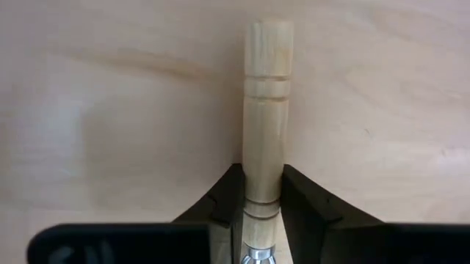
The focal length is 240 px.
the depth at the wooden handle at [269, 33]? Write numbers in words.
Seven centimetres.
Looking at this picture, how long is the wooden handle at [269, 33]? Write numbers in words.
Nine centimetres.
